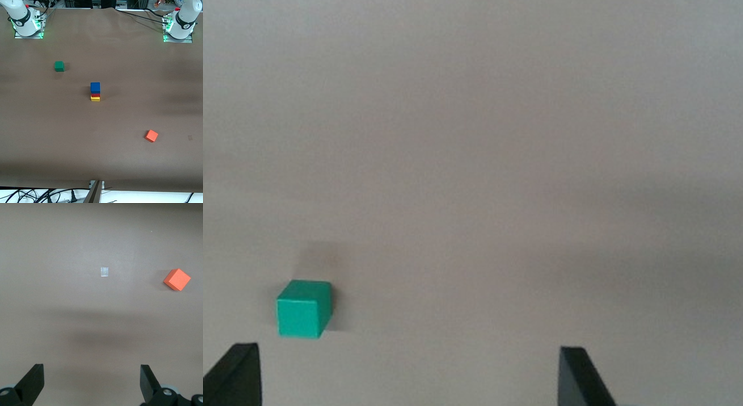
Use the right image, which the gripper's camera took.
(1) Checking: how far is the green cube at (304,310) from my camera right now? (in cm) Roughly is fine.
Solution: Approximately 58 cm
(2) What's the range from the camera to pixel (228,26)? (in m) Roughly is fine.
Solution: Approximately 0.53 m
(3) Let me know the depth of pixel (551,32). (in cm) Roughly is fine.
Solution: Approximately 53 cm
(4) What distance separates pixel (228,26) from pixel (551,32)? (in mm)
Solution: Approximately 351 mm
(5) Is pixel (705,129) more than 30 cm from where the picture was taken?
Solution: Yes
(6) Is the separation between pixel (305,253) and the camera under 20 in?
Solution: No
